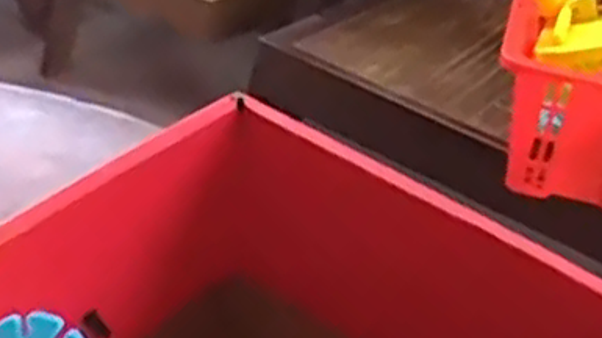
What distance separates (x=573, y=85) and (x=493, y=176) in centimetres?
18.6

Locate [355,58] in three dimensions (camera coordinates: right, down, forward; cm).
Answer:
(6.7, -13.4, 117.8)

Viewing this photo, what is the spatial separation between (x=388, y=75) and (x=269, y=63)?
14.8 centimetres

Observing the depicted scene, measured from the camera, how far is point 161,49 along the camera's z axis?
64.59 inches

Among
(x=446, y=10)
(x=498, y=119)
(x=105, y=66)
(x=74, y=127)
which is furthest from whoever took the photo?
(x=105, y=66)

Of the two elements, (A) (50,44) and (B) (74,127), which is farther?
(A) (50,44)

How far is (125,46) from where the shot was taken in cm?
164.8

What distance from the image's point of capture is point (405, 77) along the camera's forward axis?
1.146m

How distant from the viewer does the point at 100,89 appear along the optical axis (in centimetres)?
164.8

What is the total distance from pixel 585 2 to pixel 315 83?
0.324 meters

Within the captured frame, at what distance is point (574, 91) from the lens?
0.867 m

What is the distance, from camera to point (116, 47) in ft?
5.405

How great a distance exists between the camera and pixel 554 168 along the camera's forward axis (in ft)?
3.066

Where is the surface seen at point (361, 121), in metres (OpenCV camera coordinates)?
(0.071, -0.055, 1.120)

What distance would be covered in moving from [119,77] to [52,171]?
0.986 m

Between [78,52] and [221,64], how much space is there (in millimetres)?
239

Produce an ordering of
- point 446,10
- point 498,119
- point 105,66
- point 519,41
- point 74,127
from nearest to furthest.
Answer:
point 74,127 → point 519,41 → point 498,119 → point 446,10 → point 105,66

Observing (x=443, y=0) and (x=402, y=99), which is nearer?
(x=402, y=99)

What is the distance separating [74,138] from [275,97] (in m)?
0.515

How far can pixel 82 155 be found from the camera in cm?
69.2

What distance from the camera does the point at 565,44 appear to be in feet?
3.163

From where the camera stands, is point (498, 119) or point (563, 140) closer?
point (563, 140)

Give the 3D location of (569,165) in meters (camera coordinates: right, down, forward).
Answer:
(0.261, -0.003, 0.923)
